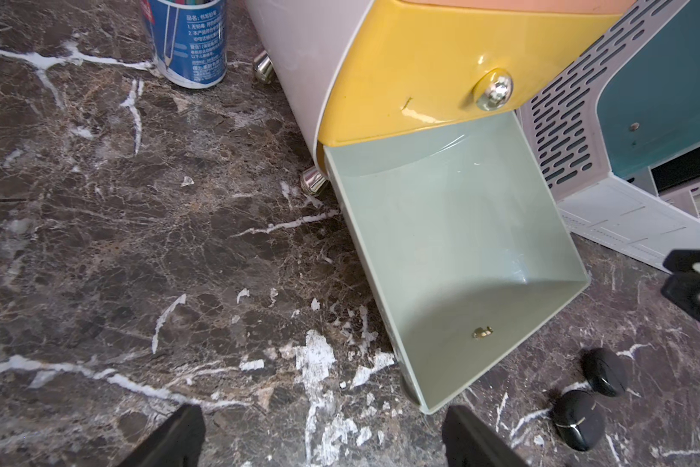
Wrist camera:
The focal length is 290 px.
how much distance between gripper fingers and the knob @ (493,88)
Around 20.0cm
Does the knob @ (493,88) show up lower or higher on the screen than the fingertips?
Higher
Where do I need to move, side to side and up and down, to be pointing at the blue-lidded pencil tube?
Left: 10.3cm and up: 13.6cm
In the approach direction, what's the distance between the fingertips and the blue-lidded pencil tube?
Around 20.3cm
